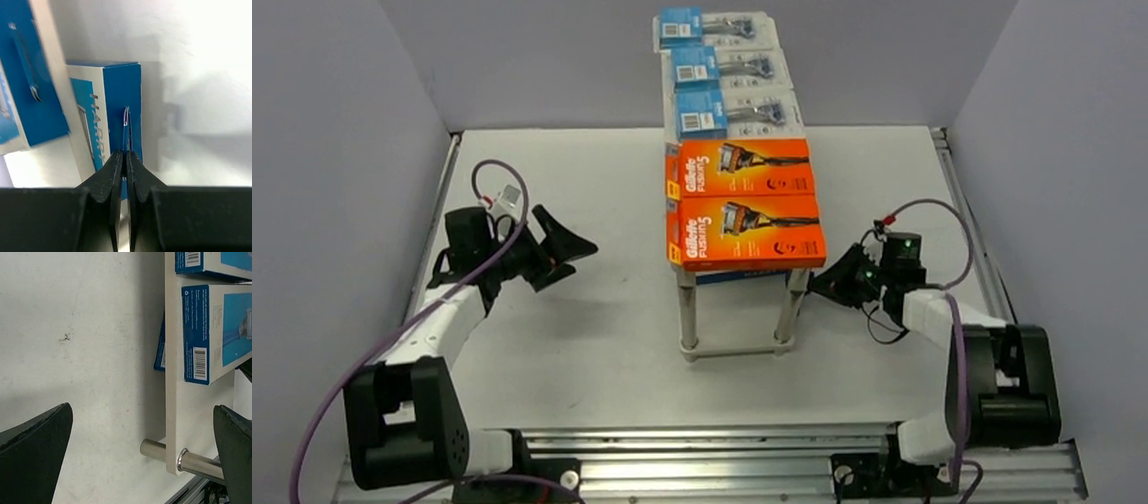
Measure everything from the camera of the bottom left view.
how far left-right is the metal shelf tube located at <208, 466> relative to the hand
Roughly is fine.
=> 7 centimetres right
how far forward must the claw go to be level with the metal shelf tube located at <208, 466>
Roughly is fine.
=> 4 centimetres
